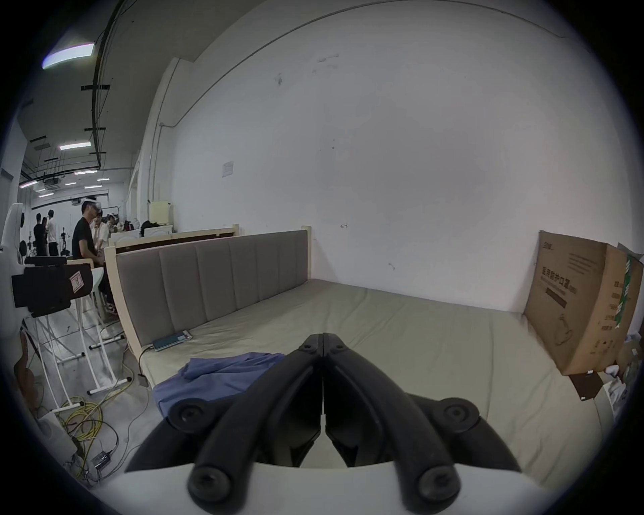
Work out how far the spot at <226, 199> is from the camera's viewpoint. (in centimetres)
184.2 cm.
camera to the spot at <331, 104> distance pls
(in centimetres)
108.8 cm.
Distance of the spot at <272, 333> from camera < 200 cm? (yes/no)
Yes.
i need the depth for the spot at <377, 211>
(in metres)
1.098 m.
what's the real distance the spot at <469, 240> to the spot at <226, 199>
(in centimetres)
217.0 cm.
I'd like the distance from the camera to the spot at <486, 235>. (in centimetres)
78.5 cm.
